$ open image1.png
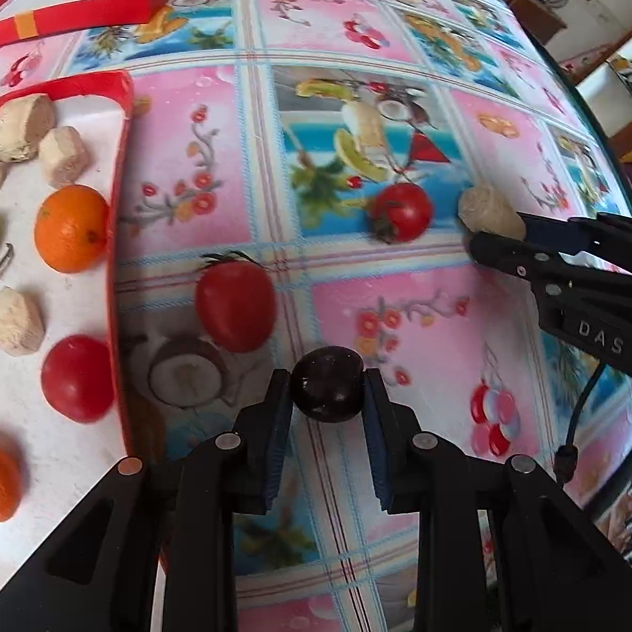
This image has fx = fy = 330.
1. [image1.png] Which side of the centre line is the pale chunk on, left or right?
right
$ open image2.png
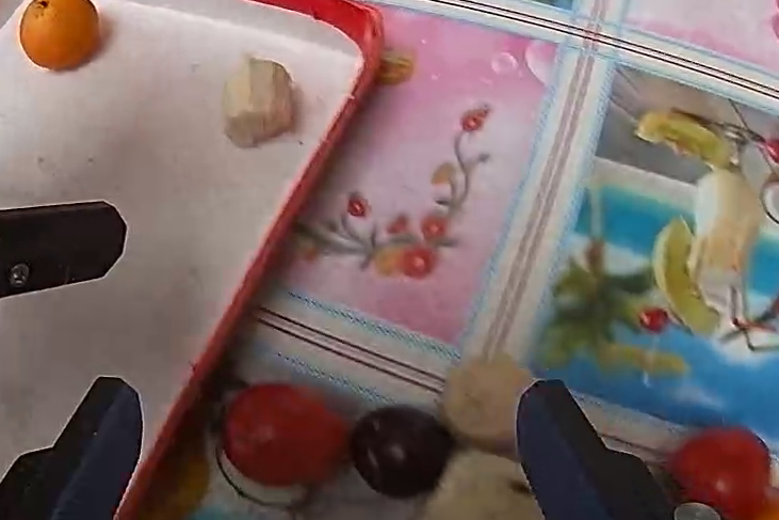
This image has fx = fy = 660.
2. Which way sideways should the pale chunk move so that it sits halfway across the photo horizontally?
right
